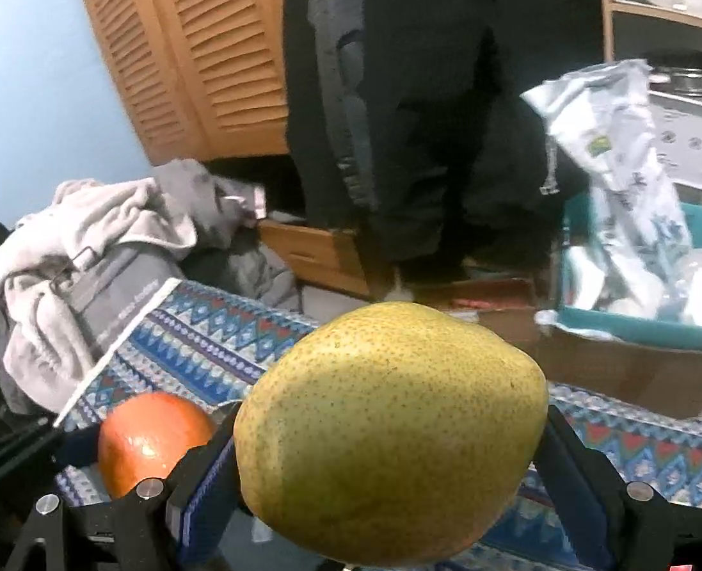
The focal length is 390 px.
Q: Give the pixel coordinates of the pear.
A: column 388, row 435
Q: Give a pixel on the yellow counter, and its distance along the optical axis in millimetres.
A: I can't tell, because I don't see any yellow counter.
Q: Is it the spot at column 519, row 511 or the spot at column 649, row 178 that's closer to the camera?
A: I'd say the spot at column 519, row 511.
